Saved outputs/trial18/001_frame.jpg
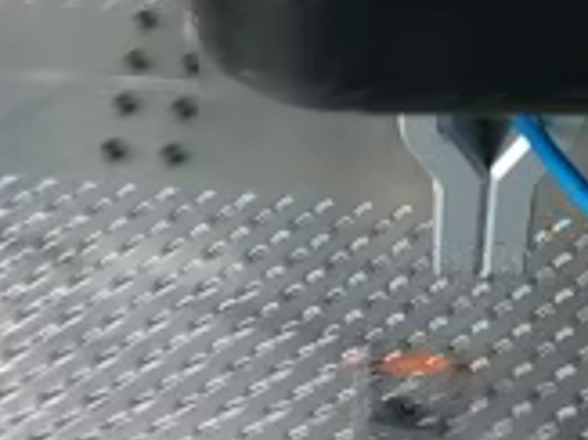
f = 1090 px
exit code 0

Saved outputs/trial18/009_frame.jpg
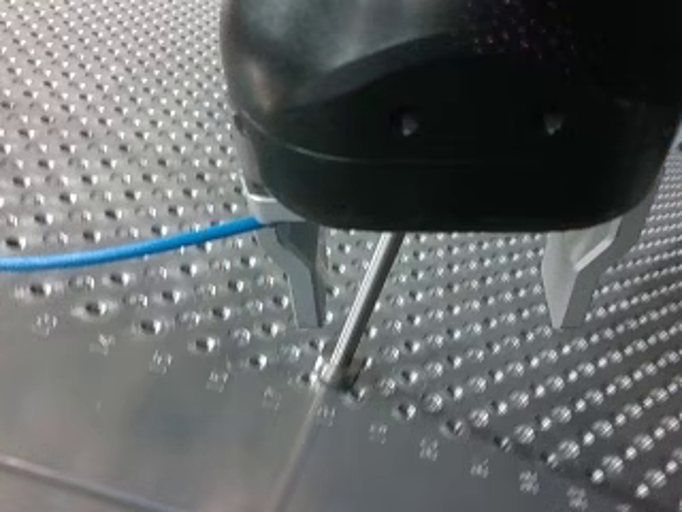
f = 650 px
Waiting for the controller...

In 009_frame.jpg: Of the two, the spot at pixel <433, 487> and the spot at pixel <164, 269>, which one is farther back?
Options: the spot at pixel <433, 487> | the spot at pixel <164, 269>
the spot at pixel <164, 269>
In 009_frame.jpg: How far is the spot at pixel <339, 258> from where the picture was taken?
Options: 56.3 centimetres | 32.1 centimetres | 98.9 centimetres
32.1 centimetres
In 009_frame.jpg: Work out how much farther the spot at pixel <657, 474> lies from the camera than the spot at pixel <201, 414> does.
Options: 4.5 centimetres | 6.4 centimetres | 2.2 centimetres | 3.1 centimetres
4.5 centimetres
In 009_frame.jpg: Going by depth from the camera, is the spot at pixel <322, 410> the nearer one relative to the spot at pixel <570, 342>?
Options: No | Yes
Yes
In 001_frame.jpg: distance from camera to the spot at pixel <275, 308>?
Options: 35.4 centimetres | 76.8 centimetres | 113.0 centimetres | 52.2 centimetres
52.2 centimetres
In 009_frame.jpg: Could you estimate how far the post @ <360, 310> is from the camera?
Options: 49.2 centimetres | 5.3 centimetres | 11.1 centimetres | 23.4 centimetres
23.4 centimetres
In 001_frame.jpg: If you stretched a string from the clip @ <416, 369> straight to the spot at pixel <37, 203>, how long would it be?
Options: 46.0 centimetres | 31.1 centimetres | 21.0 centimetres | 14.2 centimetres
21.0 centimetres
